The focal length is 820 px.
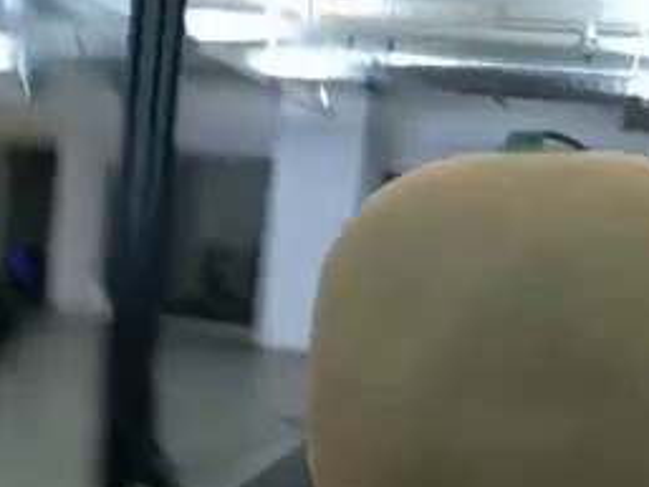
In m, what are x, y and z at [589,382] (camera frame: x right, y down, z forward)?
(0.024, 0.013, 0.071)

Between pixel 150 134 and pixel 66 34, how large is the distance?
4537mm

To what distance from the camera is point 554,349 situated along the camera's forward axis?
0.072 metres

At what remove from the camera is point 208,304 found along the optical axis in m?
5.686

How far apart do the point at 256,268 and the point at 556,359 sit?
5.610 meters

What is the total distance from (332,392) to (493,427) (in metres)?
0.017

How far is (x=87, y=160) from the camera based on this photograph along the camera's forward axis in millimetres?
5134

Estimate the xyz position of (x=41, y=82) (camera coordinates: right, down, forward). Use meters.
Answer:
(-1.607, -0.920, 5.097)

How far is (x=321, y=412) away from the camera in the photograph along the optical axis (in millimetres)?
82

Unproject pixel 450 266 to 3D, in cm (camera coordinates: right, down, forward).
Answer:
(1.2, 0.2, 7.7)

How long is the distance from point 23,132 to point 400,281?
5.342m

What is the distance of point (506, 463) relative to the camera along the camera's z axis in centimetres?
7.2

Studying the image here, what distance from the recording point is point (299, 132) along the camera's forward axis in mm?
5600

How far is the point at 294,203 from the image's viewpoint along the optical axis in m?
5.616

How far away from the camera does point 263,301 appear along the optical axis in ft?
18.553

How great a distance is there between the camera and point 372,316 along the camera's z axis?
3.14 inches

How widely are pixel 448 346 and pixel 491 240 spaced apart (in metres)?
0.011
